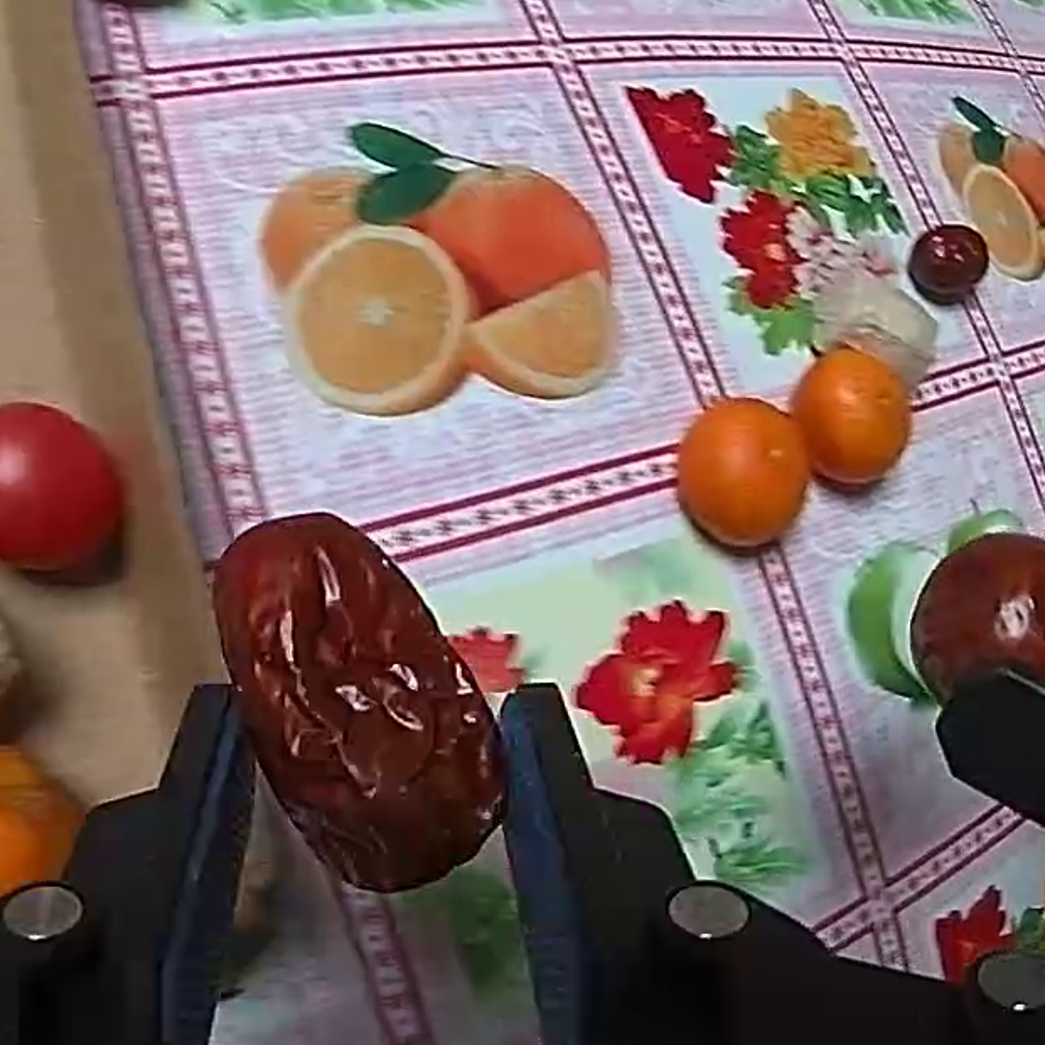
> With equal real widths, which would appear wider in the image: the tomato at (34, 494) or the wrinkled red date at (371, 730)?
The wrinkled red date.
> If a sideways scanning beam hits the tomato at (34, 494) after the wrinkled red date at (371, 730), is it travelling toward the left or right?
Left.
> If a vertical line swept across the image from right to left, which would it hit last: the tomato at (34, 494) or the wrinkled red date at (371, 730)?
The tomato.
